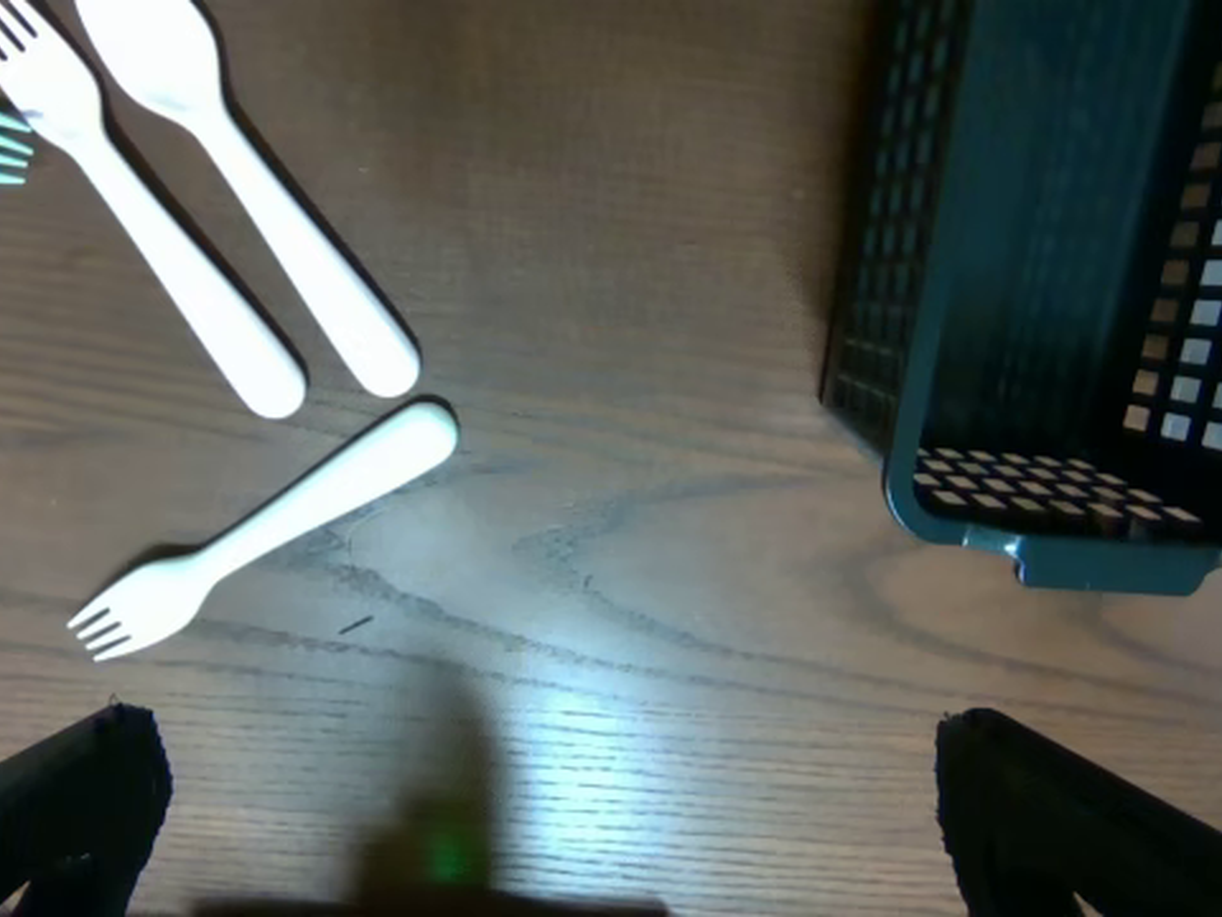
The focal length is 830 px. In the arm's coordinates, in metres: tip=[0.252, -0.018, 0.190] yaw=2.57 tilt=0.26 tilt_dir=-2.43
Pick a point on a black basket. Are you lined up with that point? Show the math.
Black basket: at (1088, 360)
Where the gripper would land: (493, 436)
Gap right in the picture ≈ 0.214 m
Gap up in the picture ≈ 0.029 m
Picture right, in the arm's axes = (cos(yaw), sin(yaw)) = (cos(2.57), sin(2.57)) = (-0.841, 0.541)
Picture up, in the arm's axes = (-sin(yaw), cos(yaw)) = (-0.541, -0.841)
Move = gap right · picture right + gap up · picture up = 0.214 · (-0.841, 0.541) + 0.029 · (-0.541, -0.841) = (-0.196, 0.091) m
Goal = tip + move = (0.252, -0.018) + (-0.196, 0.091) = (0.056, 0.073) m
Length of the move = √((-0.196)² + 0.091²) = 0.216 m
Lined up (within 0.02 m)? 0.216 ≥ 0.02, so no
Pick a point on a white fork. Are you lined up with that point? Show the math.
White fork: at (151, 602)
Where the gripper would land: (493, 436)
Gap right in the picture ≈ -0.122 m
Gap up in the picture ≈ -0.060 m
Picture right, in the arm's axes = (cos(yaw), sin(yaw)) = (cos(2.57), sin(2.57)) = (-0.841, 0.541)
Picture up, in the arm's axes = (-sin(yaw), cos(yaw)) = (-0.541, -0.841)
Move = gap right · picture right + gap up · picture up = -0.122 · (-0.841, 0.541) + (-0.060) · (-0.541, -0.841) = (0.135, -0.016) m
Goal = tip + move = (0.252, -0.018) + (0.135, -0.016) = (0.387, -0.034) m
Length of the move = √(0.135² + (-0.016)²) = 0.136 m
Lined up (within 0.02 m)? 0.136 ≥ 0.02, so no
